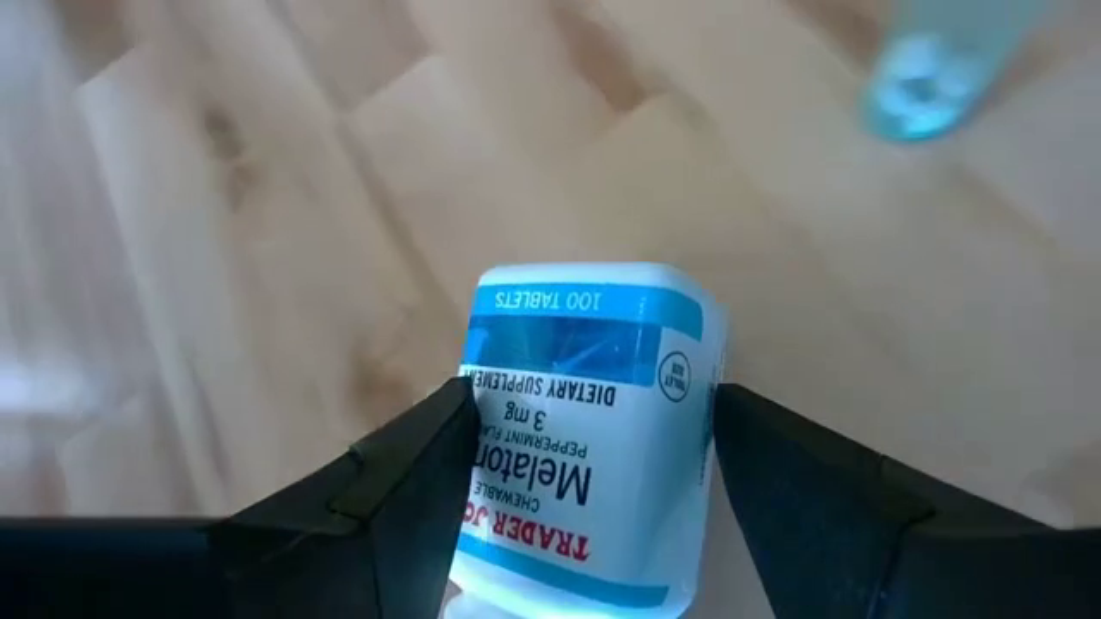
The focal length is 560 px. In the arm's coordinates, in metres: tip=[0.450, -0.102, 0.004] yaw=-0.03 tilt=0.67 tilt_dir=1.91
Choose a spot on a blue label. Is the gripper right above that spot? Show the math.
Blue label: pixel (613, 301)
Spot straight below the gripper: (605, 411)
Gap right in the picture ≈ 0.007 m
Gap up in the picture ≈ 0.015 m
Picture right, in the arm's axes = (cos(yaw), sin(yaw)) = (cos(-0.03), sin(-0.03)) = (1.000, -0.030)
Picture up, in the arm's axes = (-sin(yaw), cos(yaw)) = (0.030, 1.000)
Move = gap right * picture right + gap up * picture up = 0.007 * (1.000, -0.030) + 0.015 * (0.030, 1.000) = (0.007, 0.015) m
Goal = tip + move = (0.450, -0.102) + (0.007, 0.015) = (0.457, -0.087) m
Distance to move = sqrt(0.007^2 + 0.015^2) = 0.017 m
Lined up (within 0.02 m)? 0.017 < 0.02, so yes
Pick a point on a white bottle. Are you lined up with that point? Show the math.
White bottle: pixel (594, 336)
Spot straight below the gripper: (605, 411)
Gap right in the picture ≈ 0.004 m
Gap up in the picture ≈ 0.010 m
Picture right, in the arm's axes = (cos(yaw), sin(yaw)) = (cos(-0.03), sin(-0.03)) = (1.000, -0.030)
Picture up, in the arm's axes = (-sin(yaw), cos(yaw)) = (0.030, 1.000)
Move = gap right * picture right + gap up * picture up = 0.004 * (1.000, -0.030) + 0.010 * (0.030, 1.000) = (0.004, 0.010) m
Goal = tip + move = (0.450, -0.102) + (0.004, 0.010) = (0.454, -0.092) m
Distance to move = sqrt(0.004^2 + 0.010^2) = 0.011 m
Lined up (within 0.02 m)? 0.011 < 0.02, so yes
